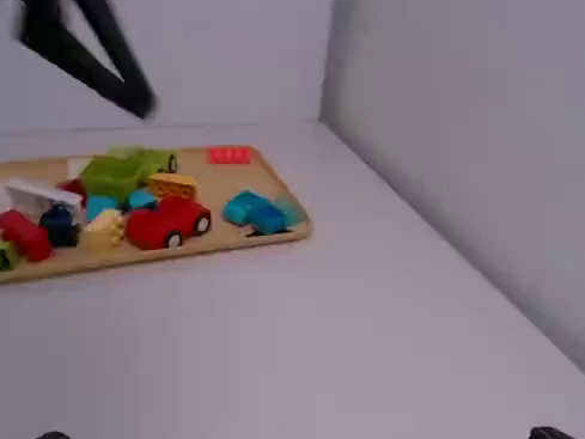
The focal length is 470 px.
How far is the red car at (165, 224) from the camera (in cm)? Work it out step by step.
True size ≈ 9.3 cm
Edges: (130, 239), (204, 208)
Size in pixels = √((204 - 130)² + (239 - 208)²) = 80 px
Distance = focal length × true size / size in pixels = 470 × 9.3 / 80 = 54.6 cm
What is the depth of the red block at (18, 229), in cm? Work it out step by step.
True size ≈ 6.7 cm
Edges: (0, 215), (49, 255)
Size in pixels = √((49 - 0)² + (255 - 215)²) = 63 px
Distance = focal length × true size / size in pixels = 470 × 6.7 / 63 = 50.0 cm
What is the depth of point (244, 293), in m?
0.489
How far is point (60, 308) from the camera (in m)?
0.444
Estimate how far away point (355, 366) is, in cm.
42.4
